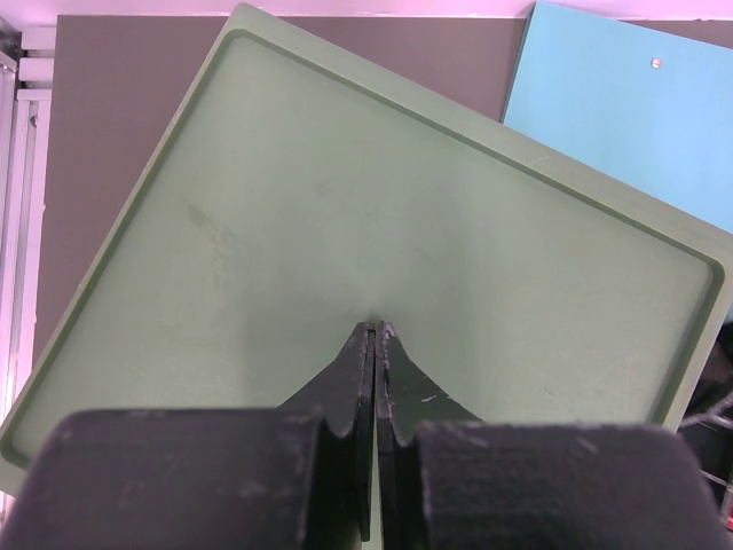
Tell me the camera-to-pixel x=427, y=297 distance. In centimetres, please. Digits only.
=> 15.1
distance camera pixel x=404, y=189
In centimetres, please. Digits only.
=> 15.5
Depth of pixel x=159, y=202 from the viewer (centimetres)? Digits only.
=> 16.1
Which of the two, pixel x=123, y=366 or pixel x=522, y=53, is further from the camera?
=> pixel x=522, y=53
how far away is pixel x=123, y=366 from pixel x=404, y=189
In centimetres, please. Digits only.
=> 11.8
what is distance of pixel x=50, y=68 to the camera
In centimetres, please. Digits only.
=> 39.3
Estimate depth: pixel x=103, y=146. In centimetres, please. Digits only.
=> 37.7
